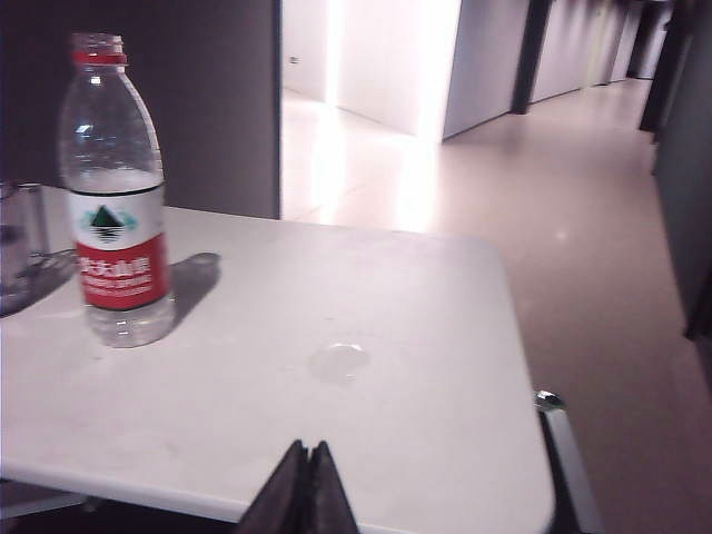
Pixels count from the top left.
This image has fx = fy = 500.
Prompt: What's the depth to the bottle @ 115,195? Report lengths in cm. A rough figure will do.
Response: 35 cm.

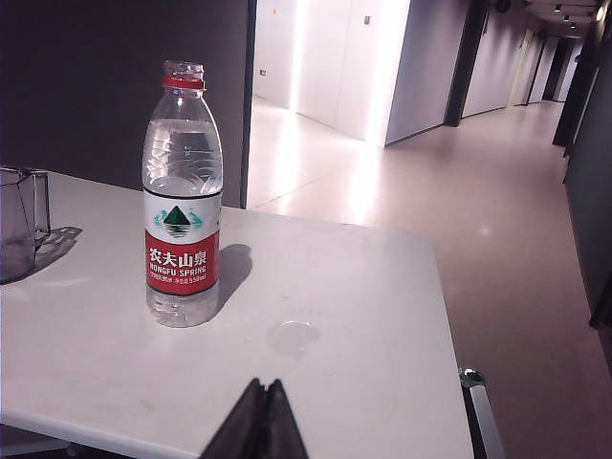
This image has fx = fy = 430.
Prompt: What's the depth to the bottle @ 183,196? Report lengths in cm. A rough figure will do.
Response: 35 cm.

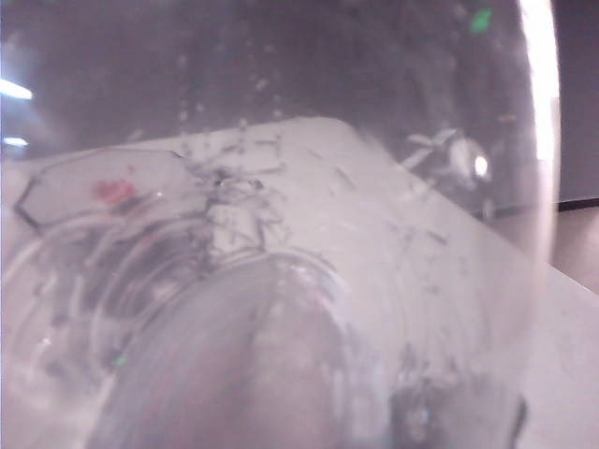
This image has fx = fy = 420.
Prompt: What's the depth to the spot at pixel 525,408? Report lengths in cm. A rough figure will do.
Response: 24 cm.

